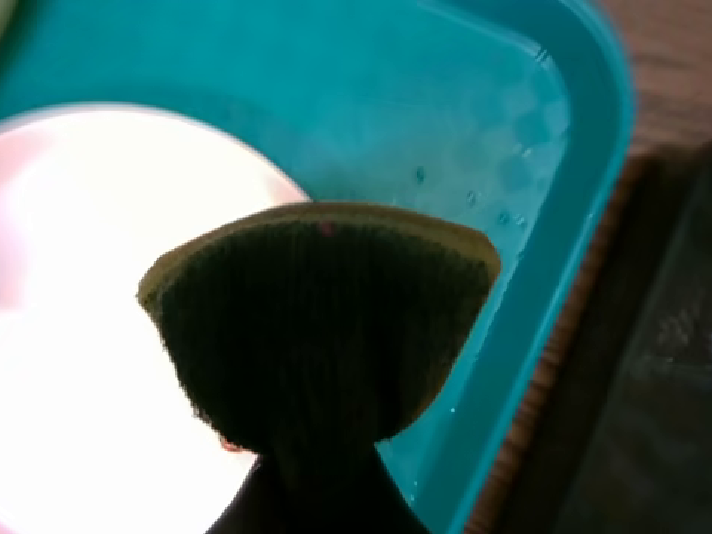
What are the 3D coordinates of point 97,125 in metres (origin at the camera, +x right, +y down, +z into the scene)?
(-0.091, -0.050, 0.162)

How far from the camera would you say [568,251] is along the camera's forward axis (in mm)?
168

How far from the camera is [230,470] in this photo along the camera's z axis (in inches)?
7.03

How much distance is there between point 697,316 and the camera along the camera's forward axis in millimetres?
183

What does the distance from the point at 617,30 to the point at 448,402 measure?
151 mm

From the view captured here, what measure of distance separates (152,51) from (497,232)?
14.5 centimetres

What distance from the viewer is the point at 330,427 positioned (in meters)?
0.068

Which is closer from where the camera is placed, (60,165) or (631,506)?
(60,165)

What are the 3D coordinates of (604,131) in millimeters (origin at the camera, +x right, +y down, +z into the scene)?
(84, -46, 169)

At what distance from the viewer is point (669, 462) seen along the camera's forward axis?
0.613 ft

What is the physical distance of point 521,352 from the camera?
171 millimetres

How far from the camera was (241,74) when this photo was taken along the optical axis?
6.87 inches

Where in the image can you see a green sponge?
[322, 321]

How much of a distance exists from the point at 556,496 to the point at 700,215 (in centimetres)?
11.2

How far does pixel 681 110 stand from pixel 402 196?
0.107 metres

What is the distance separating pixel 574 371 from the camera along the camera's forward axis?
0.586 feet
